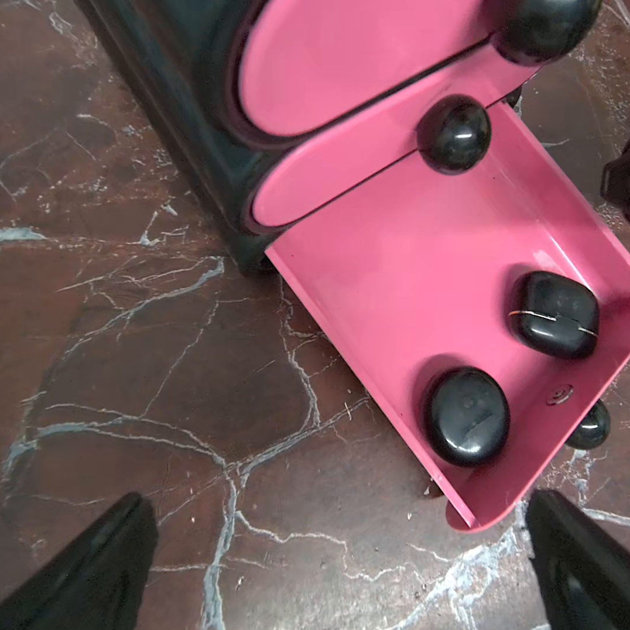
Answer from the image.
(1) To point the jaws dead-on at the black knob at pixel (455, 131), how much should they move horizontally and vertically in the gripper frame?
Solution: 46mm right / 68mm up
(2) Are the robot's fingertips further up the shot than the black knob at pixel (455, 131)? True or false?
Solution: false
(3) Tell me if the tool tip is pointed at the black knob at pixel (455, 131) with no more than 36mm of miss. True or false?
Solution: false
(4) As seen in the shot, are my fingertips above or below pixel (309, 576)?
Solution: above
